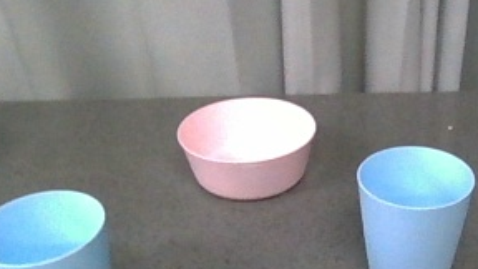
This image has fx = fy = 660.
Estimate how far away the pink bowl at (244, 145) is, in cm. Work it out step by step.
Real size ≈ 11.3 cm
Edges: (183, 148), (309, 148)
Size in pixels = 309 - 183 = 126 px
Distance = focal length * real size / size in pixels = 660 * 11.3 / 126 = 59.2 cm
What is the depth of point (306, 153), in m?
0.569
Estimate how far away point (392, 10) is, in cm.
68.3
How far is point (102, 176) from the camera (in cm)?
59.8
